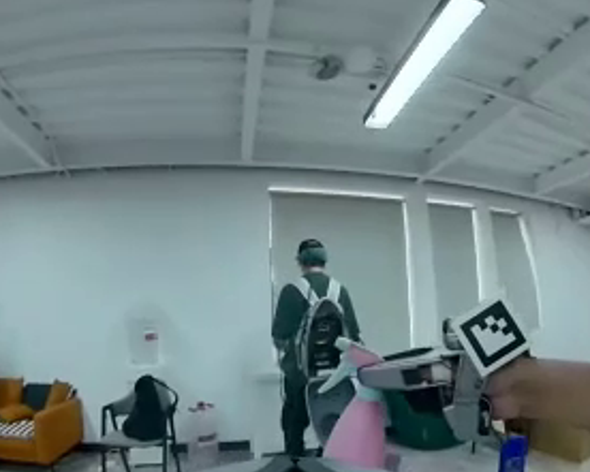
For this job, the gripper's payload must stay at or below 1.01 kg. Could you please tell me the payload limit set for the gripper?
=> The payload limit for the gripper is 1.01 kg.
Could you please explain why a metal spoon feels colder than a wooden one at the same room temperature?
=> Metal conducts heat away from your hand faster than wood does, so it feels colder.
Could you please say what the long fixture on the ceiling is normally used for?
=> It is normally used to light up the room.
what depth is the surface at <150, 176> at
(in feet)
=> 11.0 ft
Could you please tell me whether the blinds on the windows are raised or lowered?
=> The blinds on the windows are lowered.
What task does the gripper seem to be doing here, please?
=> The gripper seems to be grasping or handling a pink spray bottle.
